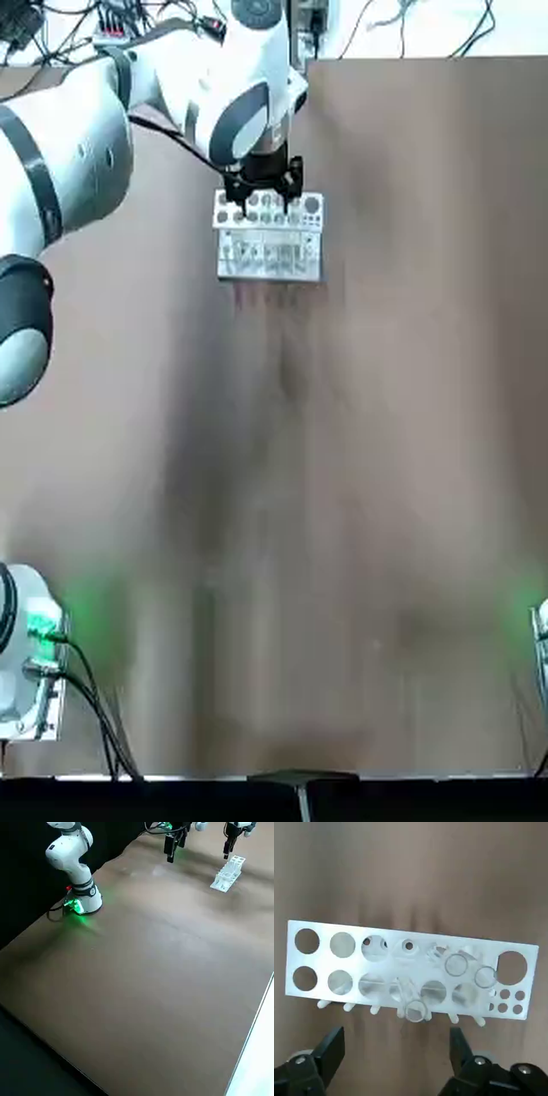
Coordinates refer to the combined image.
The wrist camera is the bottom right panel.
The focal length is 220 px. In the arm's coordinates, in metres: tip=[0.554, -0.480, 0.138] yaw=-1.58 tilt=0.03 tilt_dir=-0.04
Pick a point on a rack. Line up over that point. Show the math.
Rack: pixel (311, 962)
Spot straight below the gripper: (401, 1012)
Error right in the picture ≈ -0.078 m
Error up in the picture ≈ 0.046 m
Picture right, in the arm's axes = (cos(yaw), sin(yaw)) = (cos(-1.58), sin(-1.58)) = (-0.009, -1.000)
Picture up, in the arm's axes = (-sin(yaw), cos(yaw)) = (1.000, -0.009)
Move = error right × picture right + error up × picture up = -0.078 × (-0.009, -1.000) + 0.046 × (1.000, -0.009) = (0.047, 0.078) m
Target = tip + move = (0.554, -0.480) + (0.047, 0.078) = (0.601, -0.402) m
Distance to move = √(0.047² + 0.078²) = 0.091 m
Lined up before moving (within 0.02 m)? 0.091 ≥ 0.02, so no
